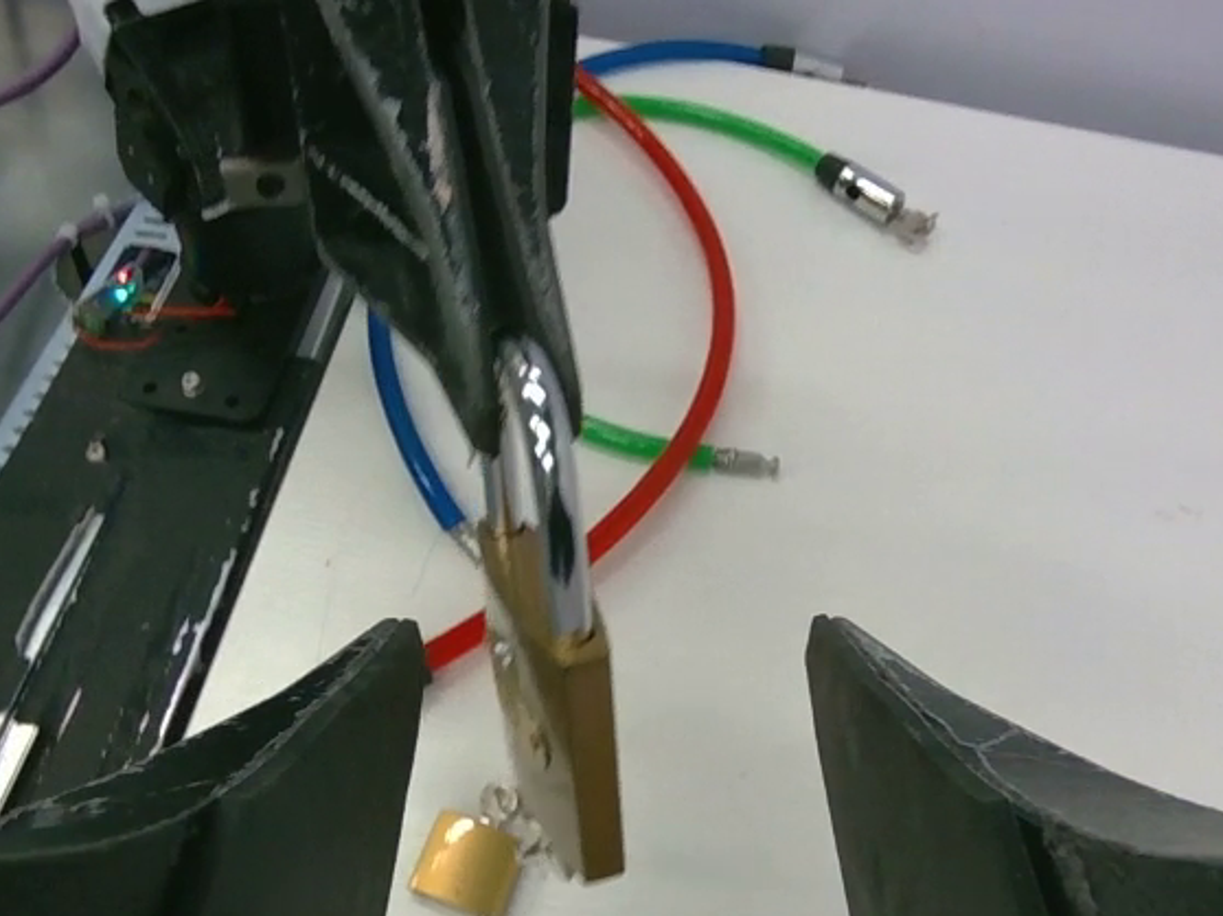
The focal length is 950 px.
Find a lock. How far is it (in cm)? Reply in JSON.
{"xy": [465, 871], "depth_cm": 35.3}
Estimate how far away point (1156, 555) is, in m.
0.481
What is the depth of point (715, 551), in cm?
45.2
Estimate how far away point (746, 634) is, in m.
0.430
